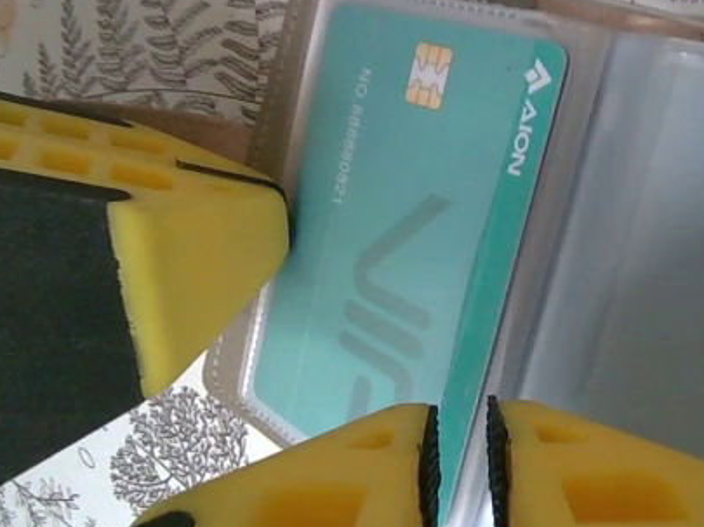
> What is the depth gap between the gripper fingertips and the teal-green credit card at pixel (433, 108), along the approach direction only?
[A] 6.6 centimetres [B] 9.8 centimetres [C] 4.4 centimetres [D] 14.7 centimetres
[C]
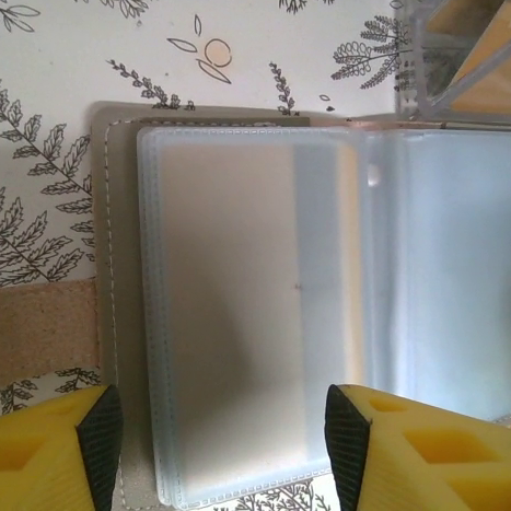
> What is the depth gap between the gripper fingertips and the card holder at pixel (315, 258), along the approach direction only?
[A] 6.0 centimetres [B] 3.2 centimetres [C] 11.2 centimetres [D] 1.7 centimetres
[B]
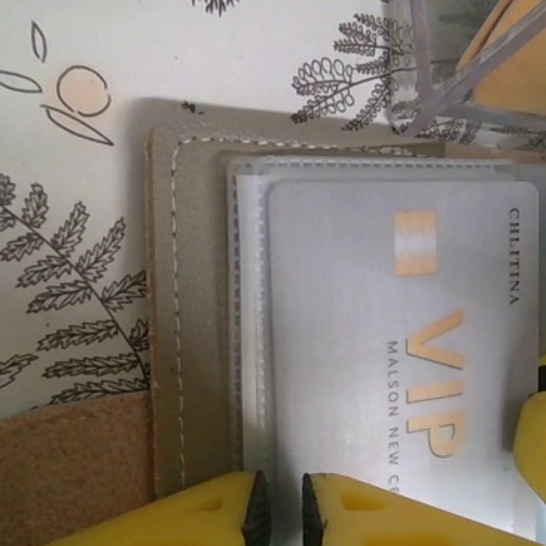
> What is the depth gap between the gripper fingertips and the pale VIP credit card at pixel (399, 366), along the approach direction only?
1.5 centimetres
